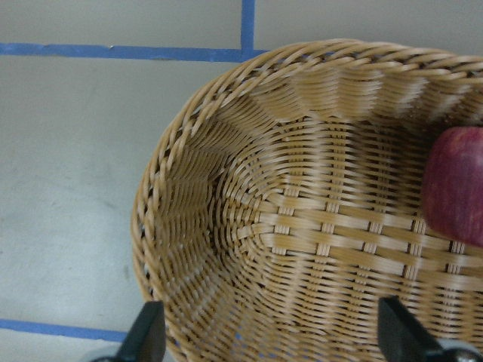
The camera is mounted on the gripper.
Would turning the camera right reduce the error in centring the maroon apple?

yes

Sliding the maroon apple straight sideways out of the frame, which way is the shorter trip, right or left?

right

